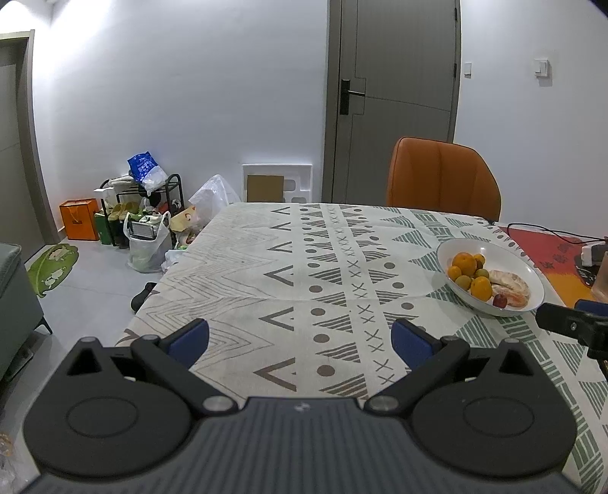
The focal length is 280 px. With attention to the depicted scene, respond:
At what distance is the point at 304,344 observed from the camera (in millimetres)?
309

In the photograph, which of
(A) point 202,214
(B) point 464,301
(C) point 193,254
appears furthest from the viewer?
(A) point 202,214

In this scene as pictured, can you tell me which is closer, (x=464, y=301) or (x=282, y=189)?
(x=464, y=301)

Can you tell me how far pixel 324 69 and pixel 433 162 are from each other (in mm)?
1072

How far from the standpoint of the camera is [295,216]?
61.1 cm

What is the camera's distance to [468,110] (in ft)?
4.573

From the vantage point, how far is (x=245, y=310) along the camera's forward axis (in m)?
0.352

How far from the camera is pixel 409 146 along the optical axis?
0.846 metres

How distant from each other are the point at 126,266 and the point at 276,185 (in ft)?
3.886

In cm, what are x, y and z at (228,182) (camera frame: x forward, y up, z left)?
(186.6, 49.2, 50.2)

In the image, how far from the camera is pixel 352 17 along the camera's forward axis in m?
1.280

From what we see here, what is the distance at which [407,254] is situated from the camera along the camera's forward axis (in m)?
0.476

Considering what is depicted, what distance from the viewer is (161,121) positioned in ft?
5.381

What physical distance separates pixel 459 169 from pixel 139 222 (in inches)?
69.11

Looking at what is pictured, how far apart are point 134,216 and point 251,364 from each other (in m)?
1.742

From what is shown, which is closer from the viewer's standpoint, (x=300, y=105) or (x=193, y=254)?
(x=193, y=254)

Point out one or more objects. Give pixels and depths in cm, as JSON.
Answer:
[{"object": "rack", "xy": [181, 190], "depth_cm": 187.6}]

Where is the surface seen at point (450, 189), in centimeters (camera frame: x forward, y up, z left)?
(89.8, 23.0, -53.7)
